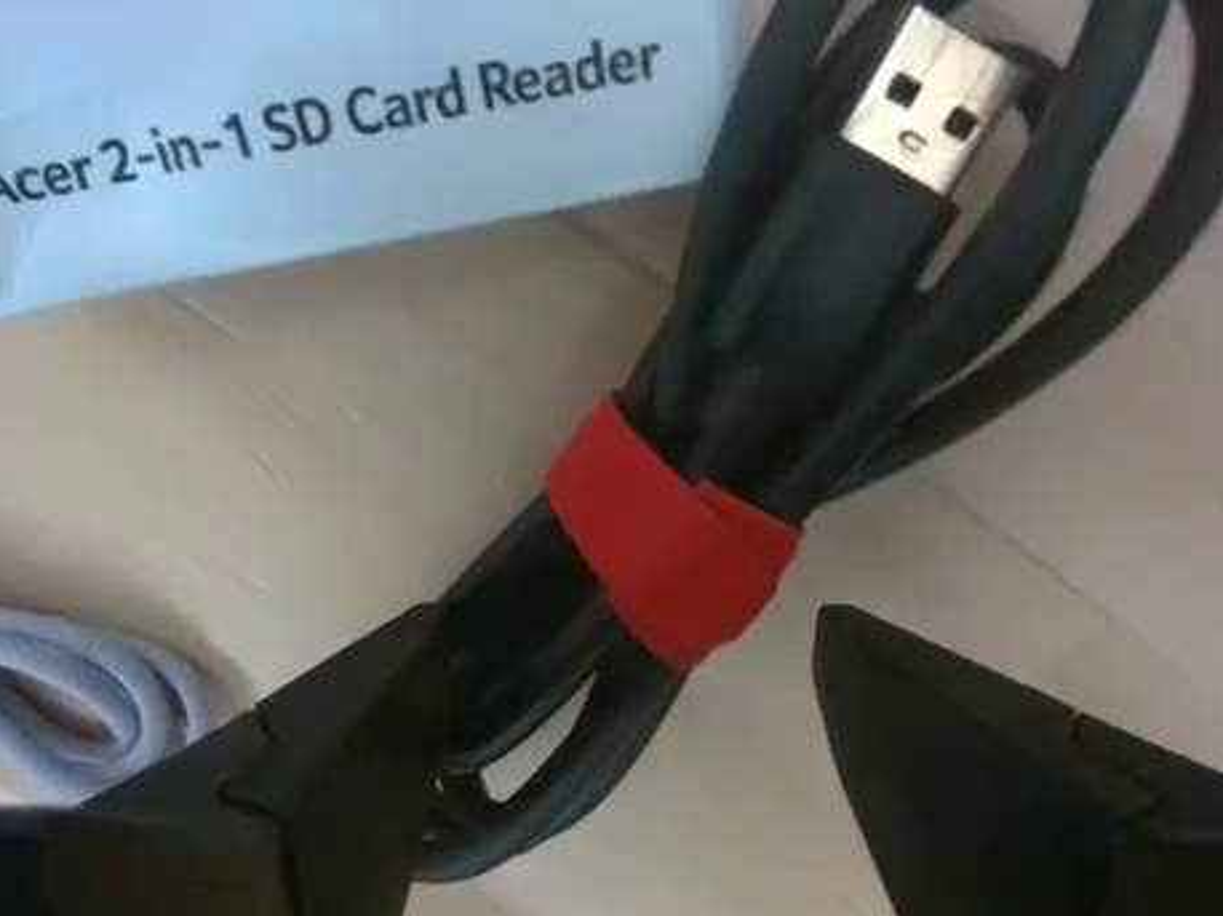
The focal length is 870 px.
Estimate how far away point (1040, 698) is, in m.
0.079
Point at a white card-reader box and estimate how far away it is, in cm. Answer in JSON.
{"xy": [273, 121], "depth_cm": 8.2}
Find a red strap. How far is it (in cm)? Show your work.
Position in the image: (671, 535)
Endpoints: (549, 472), (757, 613)
Apparent size = sqrt((757 - 549)**2 + (613 - 472)**2) = 251 px
True size ~ 2.7 cm
Distance = focal length * true size / apparent size = 870 * 2.7 / 251 = 9.4 cm
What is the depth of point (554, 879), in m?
0.141
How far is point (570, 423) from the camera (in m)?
0.114
